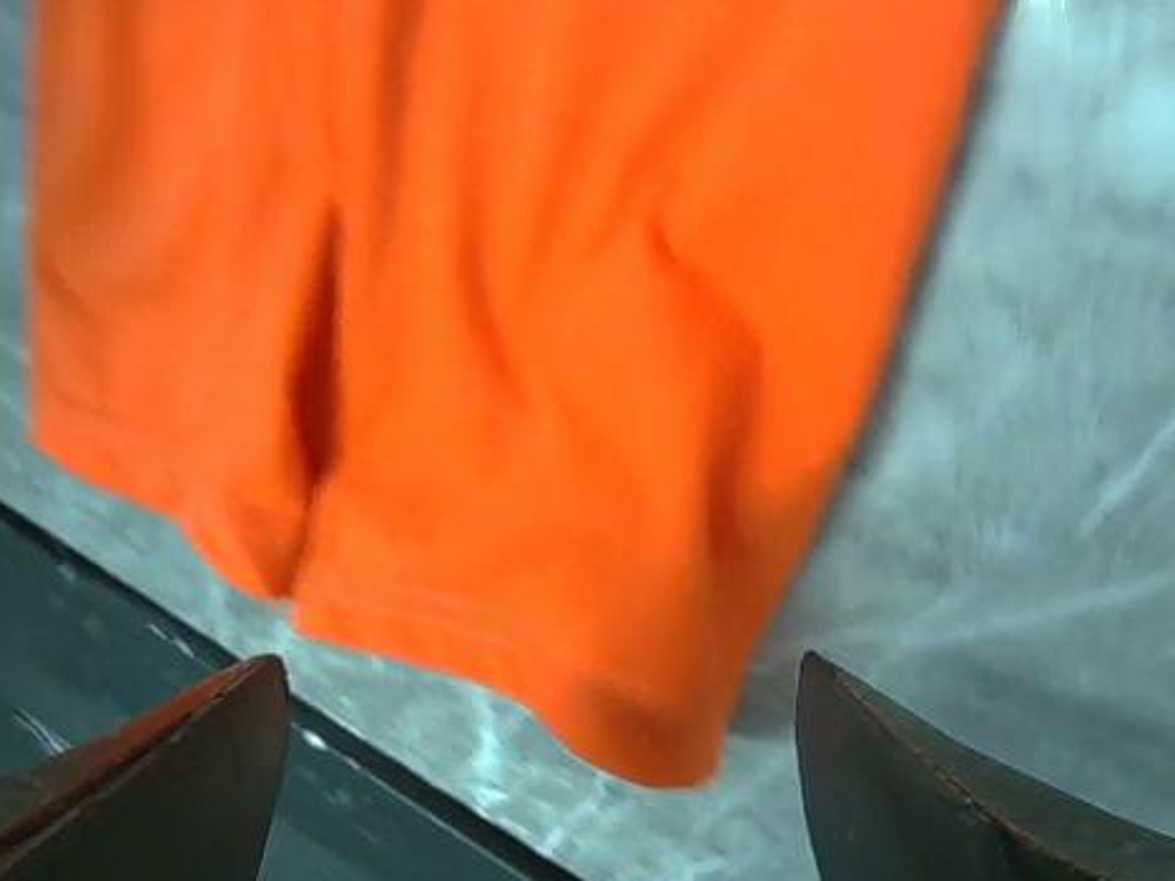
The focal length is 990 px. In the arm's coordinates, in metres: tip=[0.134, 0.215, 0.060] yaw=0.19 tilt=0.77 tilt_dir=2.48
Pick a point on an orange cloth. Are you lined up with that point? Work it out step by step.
Orange cloth: at (470, 289)
Going straight down, the gripper lands at: (614, 633)
Error right in the image ≈ -0.045 m
Error up in the image ≈ 0.054 m
Image right, in the arm's axes = (cos(yaw), sin(yaw)) = (cos(0.19), sin(0.19)) = (0.982, 0.189)
Image up, in the arm's axes = (-sin(yaw), cos(yaw)) = (-0.189, 0.982)
Move = error right * image right + error up * image up = -0.045 * (0.982, 0.189) + 0.054 * (-0.189, 0.982) = (-0.054, 0.045) m
New position = tip + move = (0.134, 0.215) + (-0.054, 0.045) = (0.080, 0.260) m
Distance to move = sqrt((-0.054)^2 + 0.045^2) = 0.070 m
Lined up (within 0.02 m)? 0.070 >= 0.02, so no
